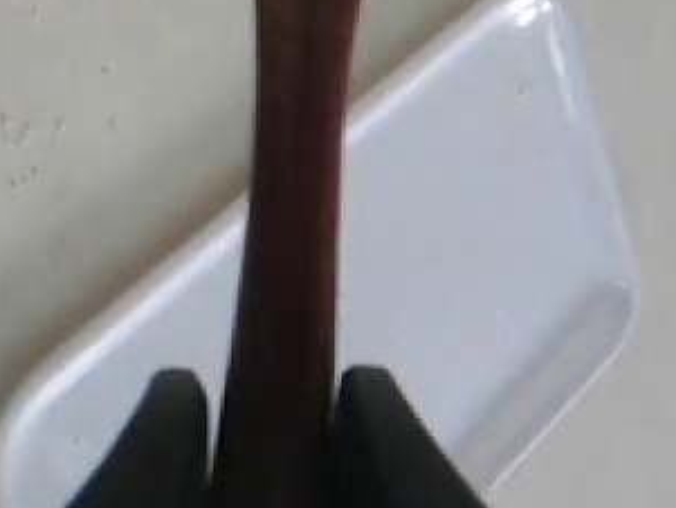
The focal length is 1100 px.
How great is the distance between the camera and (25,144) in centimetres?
29.1

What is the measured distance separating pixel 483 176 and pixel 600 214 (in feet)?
0.25

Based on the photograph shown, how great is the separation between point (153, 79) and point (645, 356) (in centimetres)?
30.9

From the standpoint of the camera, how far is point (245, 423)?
10.5 cm

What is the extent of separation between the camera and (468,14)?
37.8cm

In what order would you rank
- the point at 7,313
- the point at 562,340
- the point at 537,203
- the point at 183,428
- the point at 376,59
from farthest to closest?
the point at 562,340 > the point at 537,203 > the point at 376,59 > the point at 7,313 > the point at 183,428

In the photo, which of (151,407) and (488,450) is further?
(488,450)

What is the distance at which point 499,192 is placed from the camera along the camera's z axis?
0.42 m

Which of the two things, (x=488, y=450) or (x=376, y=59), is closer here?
(x=376, y=59)

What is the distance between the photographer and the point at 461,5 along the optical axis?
15.08 inches

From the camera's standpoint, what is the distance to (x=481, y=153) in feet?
1.35

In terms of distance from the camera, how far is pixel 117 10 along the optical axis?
297 mm

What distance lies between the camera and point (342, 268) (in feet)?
1.26

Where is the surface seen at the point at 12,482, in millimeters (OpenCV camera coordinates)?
(-92, 64, 316)

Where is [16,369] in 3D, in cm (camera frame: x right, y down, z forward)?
(-9.0, 3.2, 31.1)

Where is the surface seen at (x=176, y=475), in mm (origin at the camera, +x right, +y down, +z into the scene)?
(-13, 18, 93)

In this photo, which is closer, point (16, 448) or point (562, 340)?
point (16, 448)

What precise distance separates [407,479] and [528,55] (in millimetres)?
336

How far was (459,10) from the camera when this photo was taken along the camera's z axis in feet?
1.26

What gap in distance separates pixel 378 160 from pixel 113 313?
110 mm

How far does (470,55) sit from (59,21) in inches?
6.30

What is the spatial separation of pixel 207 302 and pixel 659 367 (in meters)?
0.28

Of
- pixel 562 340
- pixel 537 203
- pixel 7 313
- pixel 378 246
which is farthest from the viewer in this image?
pixel 562 340
